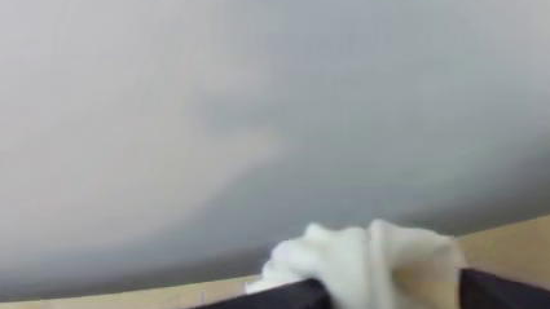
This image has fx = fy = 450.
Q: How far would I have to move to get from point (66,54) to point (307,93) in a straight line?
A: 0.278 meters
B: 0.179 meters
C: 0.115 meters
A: C
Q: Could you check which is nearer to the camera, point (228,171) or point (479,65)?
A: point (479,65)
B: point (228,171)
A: A
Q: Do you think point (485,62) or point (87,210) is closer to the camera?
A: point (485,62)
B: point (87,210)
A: A
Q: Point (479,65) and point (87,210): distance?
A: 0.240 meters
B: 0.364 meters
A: A
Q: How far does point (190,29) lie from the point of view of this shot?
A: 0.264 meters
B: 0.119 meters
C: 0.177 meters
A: C
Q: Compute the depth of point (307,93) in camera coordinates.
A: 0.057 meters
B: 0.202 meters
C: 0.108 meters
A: B
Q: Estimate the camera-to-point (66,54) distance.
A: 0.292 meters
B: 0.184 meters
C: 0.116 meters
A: B
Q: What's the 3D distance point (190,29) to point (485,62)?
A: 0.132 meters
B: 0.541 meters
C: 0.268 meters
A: A
